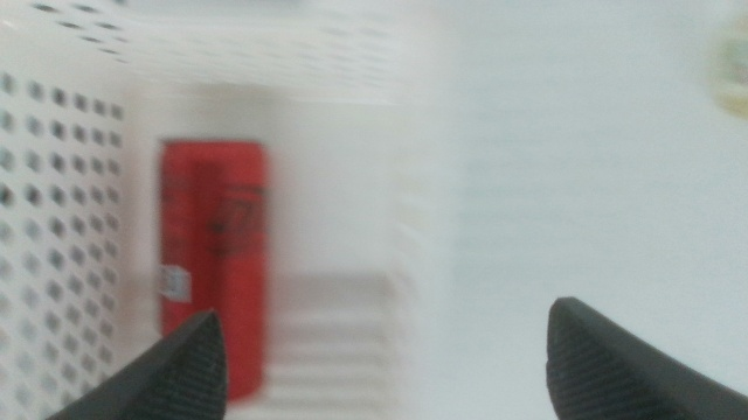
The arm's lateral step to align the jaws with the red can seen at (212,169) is 0.08m left.
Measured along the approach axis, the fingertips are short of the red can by 0.15m.
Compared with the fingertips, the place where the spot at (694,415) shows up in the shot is lower.
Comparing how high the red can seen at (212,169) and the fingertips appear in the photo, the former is higher.
